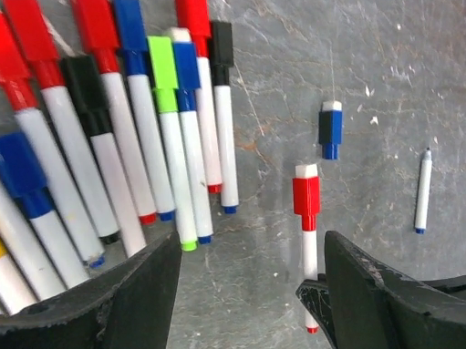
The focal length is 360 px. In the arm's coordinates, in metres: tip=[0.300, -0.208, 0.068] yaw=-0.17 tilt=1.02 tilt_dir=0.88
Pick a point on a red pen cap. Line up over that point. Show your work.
Red pen cap: at (91, 7)
Going straight down, the gripper lands at: (192, 227)
Offset right in the picture ≈ -0.050 m
Offset up in the picture ≈ 0.097 m
Picture right, in the arm's axes = (cos(yaw), sin(yaw)) = (cos(-0.17), sin(-0.17)) = (0.986, -0.169)
Picture up, in the arm's axes = (-sin(yaw), cos(yaw)) = (0.169, 0.986)
Move = offset right * picture right + offset up * picture up = -0.050 * (0.986, -0.169) + 0.097 * (0.169, 0.986) = (-0.033, 0.104) m
Target = tip + move = (0.300, -0.208) + (-0.033, 0.104) = (0.267, -0.104) m
Length of the move = sqrt((-0.033)^2 + 0.104^2) = 0.109 m
Lined up before moving (within 0.02 m)? 0.109 >= 0.02, so no
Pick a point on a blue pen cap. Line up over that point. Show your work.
Blue pen cap: at (126, 6)
Going straight down, the gripper lands at: (192, 227)
Offset right in the picture ≈ -0.036 m
Offset up in the picture ≈ 0.101 m
Picture right, in the arm's axes = (cos(yaw), sin(yaw)) = (cos(-0.17), sin(-0.17)) = (0.986, -0.169)
Picture up, in the arm's axes = (-sin(yaw), cos(yaw)) = (0.169, 0.986)
Move = offset right * picture right + offset up * picture up = -0.036 * (0.986, -0.169) + 0.101 * (0.169, 0.986) = (-0.018, 0.106) m
Target = tip + move = (0.300, -0.208) + (-0.018, 0.106) = (0.282, -0.102) m
Length of the move = sqrt((-0.018)^2 + 0.106^2) = 0.108 m
Lined up before moving (within 0.02 m)? 0.108 >= 0.02, so no
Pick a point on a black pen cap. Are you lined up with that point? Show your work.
Black pen cap: at (81, 75)
Going straight down, the gripper lands at: (192, 227)
Offset right in the picture ≈ -0.053 m
Offset up in the picture ≈ 0.069 m
Picture right, in the arm's axes = (cos(yaw), sin(yaw)) = (cos(-0.17), sin(-0.17)) = (0.986, -0.169)
Picture up, in the arm's axes = (-sin(yaw), cos(yaw)) = (0.169, 0.986)
Move = offset right * picture right + offset up * picture up = -0.053 * (0.986, -0.169) + 0.069 * (0.169, 0.986) = (-0.041, 0.077) m
Target = tip + move = (0.300, -0.208) + (-0.041, 0.077) = (0.259, -0.131) m
Length of the move = sqrt((-0.041)^2 + 0.077^2) = 0.087 m
Lined up (within 0.02 m)? 0.087 >= 0.02, so no
